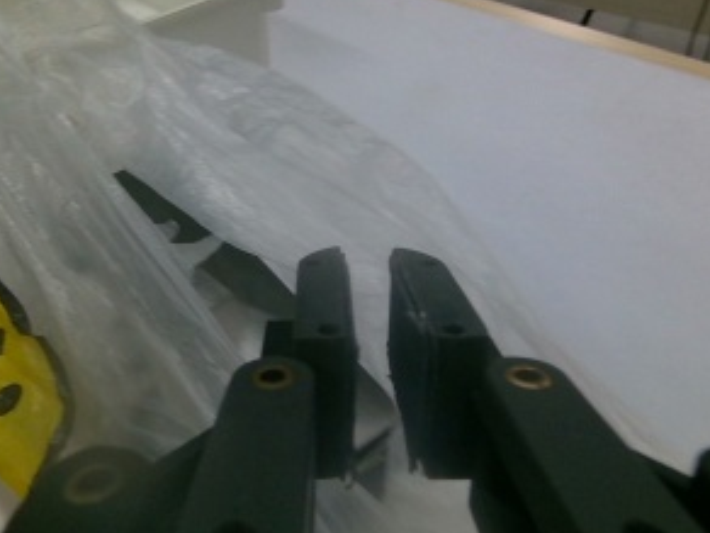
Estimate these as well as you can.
Query: Is the surface at column 667, row 88 further away from the camera than the surface at column 609, row 256? (Y/N)
Result: Y
Query: How far off is the surface at column 519, row 208 from whoever took this picture? [cm] Roughly is fine. Digits only.
Result: 30
Query: The surface at column 465, row 451 — depth? [cm] Roughly is fine. Digits only.
Result: 8
Query: Distance from camera: which is greater, the surface at column 448, row 405 or the surface at column 531, row 283?
Result: surface at column 531, row 283
